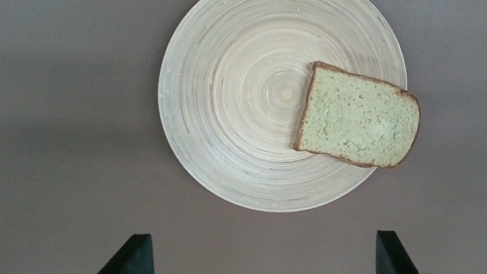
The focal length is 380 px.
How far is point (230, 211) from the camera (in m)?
0.522
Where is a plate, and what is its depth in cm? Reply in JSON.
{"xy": [243, 51], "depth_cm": 46.5}
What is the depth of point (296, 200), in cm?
49.3
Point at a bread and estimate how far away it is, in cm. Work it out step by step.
Position in the image: (359, 119)
Endpoints: (305, 105), (416, 133)
Span in the image = √((416 − 305)² + (133 − 105)²) = 114 px
Real span ≈ 14.0 cm
Depth = focal length × real span / span in the image = 380 × 14.0 / 114 = 46.7 cm
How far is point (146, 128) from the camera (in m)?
0.483
